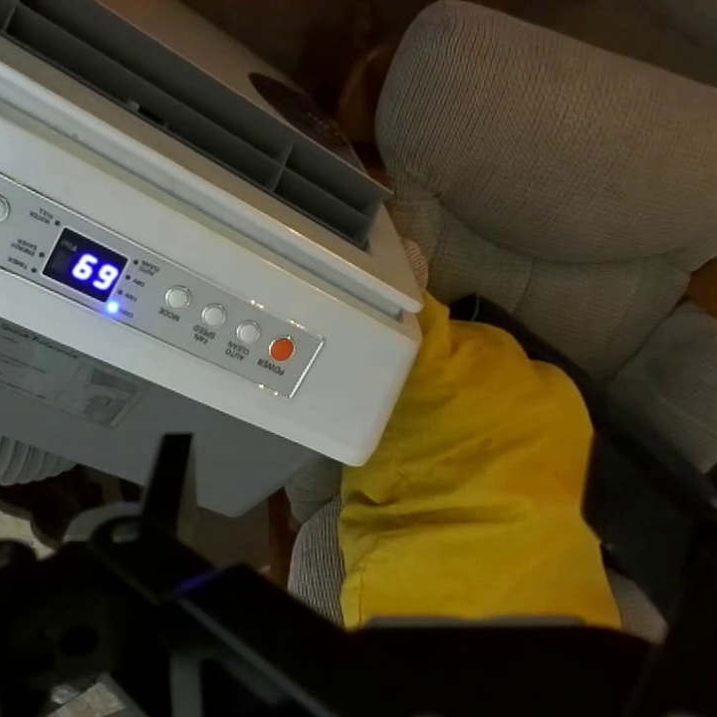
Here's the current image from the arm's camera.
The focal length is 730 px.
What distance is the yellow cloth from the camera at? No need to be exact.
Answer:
632 mm
